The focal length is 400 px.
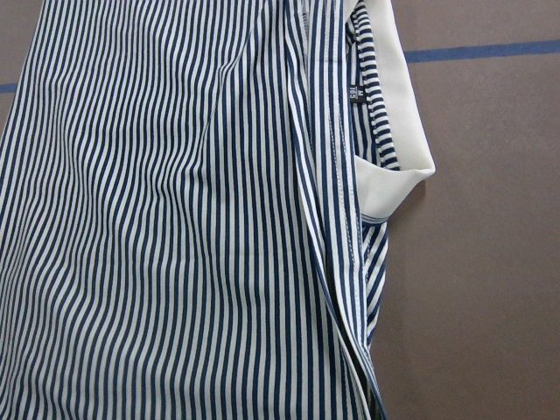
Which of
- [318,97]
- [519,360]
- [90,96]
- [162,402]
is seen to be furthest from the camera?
[90,96]

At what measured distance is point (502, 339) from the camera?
0.220 meters

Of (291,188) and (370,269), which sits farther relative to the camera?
(291,188)

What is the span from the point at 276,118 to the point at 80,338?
199 millimetres

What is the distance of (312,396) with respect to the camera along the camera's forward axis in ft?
0.749

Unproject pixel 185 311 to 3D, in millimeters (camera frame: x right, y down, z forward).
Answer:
(-62, 67, 263)

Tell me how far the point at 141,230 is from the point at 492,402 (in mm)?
239

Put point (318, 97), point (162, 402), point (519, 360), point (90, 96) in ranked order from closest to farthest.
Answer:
point (519, 360) < point (162, 402) < point (318, 97) < point (90, 96)

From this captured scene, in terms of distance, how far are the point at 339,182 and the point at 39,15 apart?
362 millimetres

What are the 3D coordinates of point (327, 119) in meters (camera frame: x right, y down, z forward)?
(0.031, -0.059, 0.268)

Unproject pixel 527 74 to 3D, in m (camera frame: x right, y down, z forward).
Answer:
(0.161, -0.088, 0.264)

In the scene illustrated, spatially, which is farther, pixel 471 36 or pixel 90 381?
pixel 471 36

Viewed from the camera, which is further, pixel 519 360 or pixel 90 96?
pixel 90 96

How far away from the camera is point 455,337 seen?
226mm

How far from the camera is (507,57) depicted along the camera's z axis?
0.891 ft

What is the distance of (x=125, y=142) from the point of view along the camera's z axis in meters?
0.320

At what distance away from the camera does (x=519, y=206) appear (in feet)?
0.787

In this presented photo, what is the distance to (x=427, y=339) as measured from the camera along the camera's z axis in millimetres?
229

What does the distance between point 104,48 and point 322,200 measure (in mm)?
255

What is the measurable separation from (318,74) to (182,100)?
11.0 centimetres

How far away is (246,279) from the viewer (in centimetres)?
25.6

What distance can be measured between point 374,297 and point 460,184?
0.296 feet

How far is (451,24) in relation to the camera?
29.0 centimetres
